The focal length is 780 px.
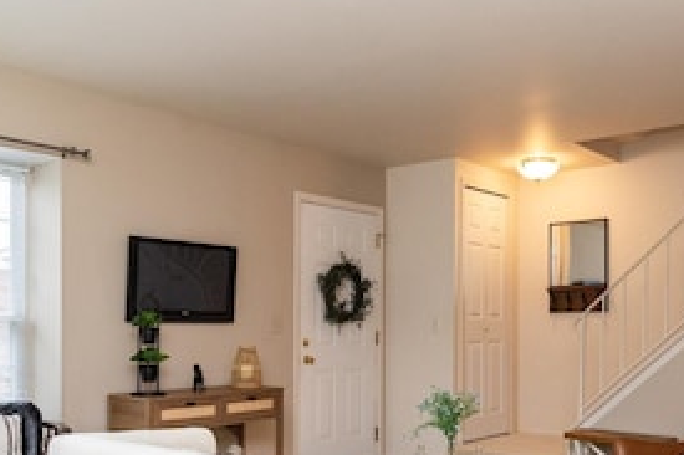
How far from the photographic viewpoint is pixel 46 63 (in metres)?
4.11

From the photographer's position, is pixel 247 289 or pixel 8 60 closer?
pixel 8 60

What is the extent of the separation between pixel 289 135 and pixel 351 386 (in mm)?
2008

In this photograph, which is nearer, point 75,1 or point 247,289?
point 75,1

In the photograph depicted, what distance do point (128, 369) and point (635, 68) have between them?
127 inches

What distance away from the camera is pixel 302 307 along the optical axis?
574 centimetres

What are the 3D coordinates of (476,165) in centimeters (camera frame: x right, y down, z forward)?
(105, -46, 645)

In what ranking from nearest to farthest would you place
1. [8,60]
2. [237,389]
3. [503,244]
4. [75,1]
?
[75,1]
[8,60]
[237,389]
[503,244]

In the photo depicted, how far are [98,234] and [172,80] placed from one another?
3.15 ft

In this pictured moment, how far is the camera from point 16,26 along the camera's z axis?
3614 millimetres

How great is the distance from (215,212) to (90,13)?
75.0 inches

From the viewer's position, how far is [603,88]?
4.55m

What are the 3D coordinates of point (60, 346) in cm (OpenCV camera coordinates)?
(-156, 66, 420)

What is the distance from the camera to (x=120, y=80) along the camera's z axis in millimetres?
4381

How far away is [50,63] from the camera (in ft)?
13.5

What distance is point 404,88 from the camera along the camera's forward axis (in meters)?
4.52

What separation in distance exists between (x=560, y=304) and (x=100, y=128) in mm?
3991

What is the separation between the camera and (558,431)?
6531 mm

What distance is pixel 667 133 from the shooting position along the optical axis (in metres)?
6.34

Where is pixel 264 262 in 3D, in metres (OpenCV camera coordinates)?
(-0.55, 0.26, 5.50)

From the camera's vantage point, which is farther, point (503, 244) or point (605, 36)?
point (503, 244)

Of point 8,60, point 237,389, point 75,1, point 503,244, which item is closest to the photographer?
point 75,1

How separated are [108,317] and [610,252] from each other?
409 centimetres
